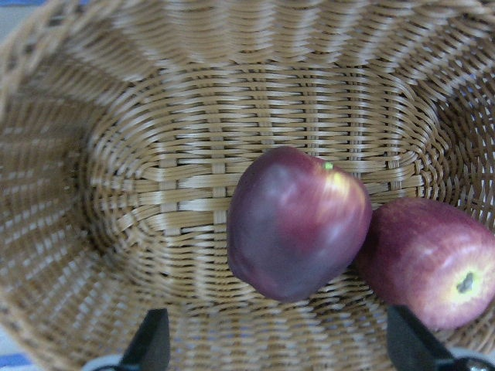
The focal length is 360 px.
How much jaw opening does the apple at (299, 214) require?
7.2 centimetres

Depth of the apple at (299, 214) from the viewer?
17.6 centimetres

